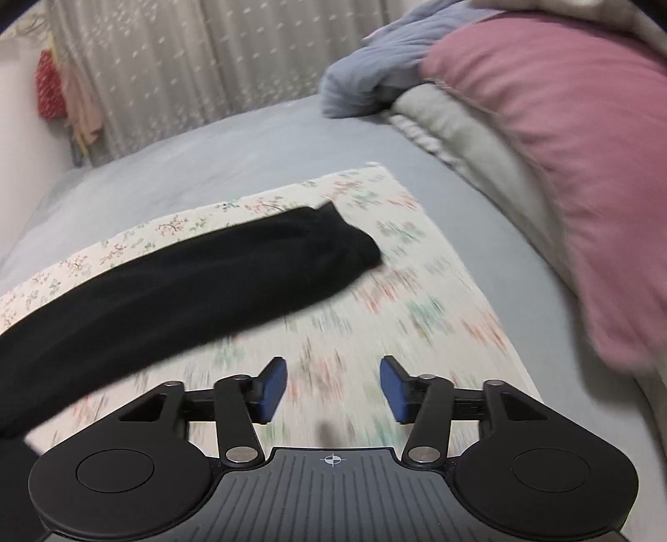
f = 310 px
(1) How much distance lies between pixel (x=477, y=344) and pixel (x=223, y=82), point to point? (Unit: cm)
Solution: 214.8 centimeters
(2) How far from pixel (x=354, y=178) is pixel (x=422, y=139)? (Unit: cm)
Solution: 16.4 centimeters
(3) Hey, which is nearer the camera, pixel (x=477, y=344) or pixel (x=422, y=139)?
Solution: pixel (x=477, y=344)
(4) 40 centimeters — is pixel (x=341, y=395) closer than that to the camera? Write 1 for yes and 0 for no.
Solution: 1
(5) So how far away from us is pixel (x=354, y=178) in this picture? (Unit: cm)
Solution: 43.0 centimeters
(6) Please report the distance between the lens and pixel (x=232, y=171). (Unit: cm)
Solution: 54.7 centimeters
